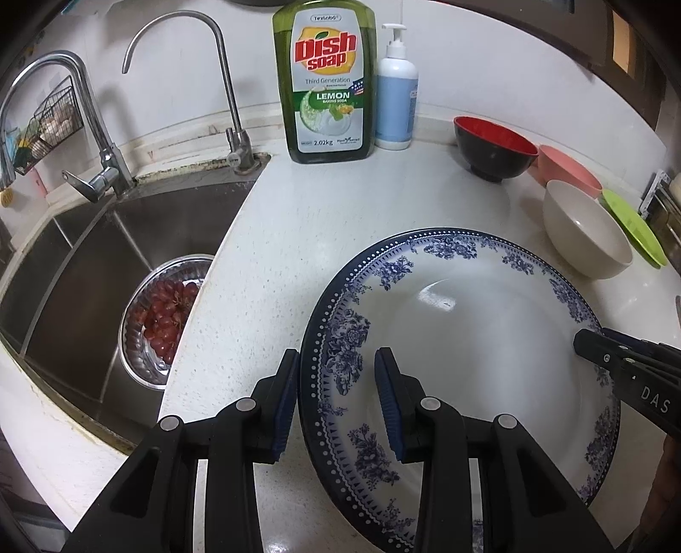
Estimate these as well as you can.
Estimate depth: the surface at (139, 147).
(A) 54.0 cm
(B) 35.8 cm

(B)

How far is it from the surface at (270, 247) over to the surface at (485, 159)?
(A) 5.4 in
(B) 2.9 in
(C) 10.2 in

(C)

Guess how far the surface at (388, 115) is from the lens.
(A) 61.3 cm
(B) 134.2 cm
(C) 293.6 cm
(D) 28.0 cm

(D)

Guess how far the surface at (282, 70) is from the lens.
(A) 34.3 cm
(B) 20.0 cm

(B)

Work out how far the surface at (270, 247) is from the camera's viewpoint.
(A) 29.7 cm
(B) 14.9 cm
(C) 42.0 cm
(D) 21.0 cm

(D)

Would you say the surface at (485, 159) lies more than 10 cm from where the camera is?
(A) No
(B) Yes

(B)

